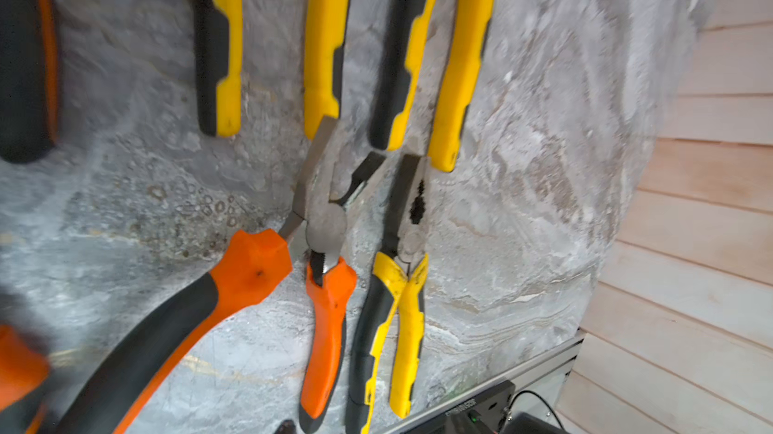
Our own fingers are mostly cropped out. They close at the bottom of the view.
Which way and how far, horizontally and vertically, to line the fingers up with the wide-spread orange pliers seen at (x=324, y=230) in m? No need to be exact. Number only. Count right and up as positive.
Answer:
-0.02, 0.04
How far ahead, along the approach direction, is the wide-spread orange pliers seen at (x=324, y=230) from the gripper fingers in m? No need to be exact. Number only.
Answer:
0.06
